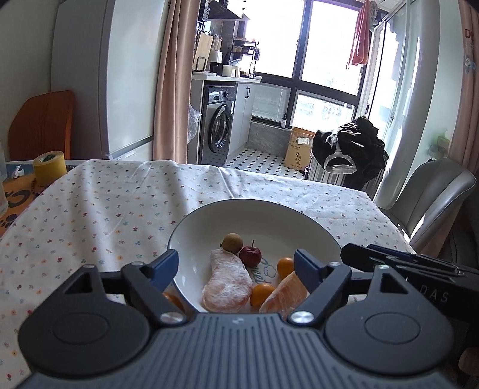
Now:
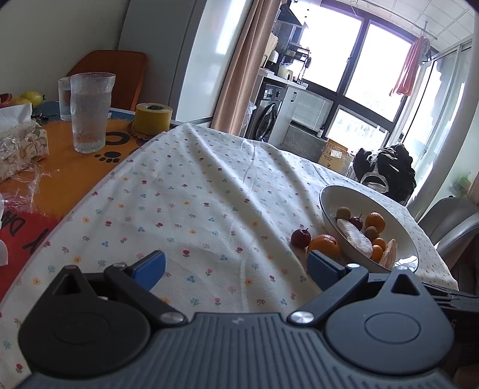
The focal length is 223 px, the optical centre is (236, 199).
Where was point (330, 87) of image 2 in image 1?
[285, 74]
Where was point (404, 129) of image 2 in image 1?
[369, 99]
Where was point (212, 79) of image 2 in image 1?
[142, 95]
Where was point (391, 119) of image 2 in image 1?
[355, 92]
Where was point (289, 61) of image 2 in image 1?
[238, 57]
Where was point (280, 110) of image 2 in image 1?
[235, 109]
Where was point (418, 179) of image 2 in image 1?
[389, 149]
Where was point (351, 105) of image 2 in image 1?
[310, 88]
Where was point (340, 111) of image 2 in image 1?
[300, 96]
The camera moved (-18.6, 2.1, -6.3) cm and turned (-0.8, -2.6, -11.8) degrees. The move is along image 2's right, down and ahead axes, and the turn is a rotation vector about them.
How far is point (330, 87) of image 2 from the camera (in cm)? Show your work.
In image 1: (285, 74)
Lens distortion: too large to triangulate
Depth ≈ 238.3 cm
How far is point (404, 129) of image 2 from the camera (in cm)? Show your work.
In image 1: (369, 99)
Lens distortion: too large to triangulate
Depth ≈ 189.6 cm
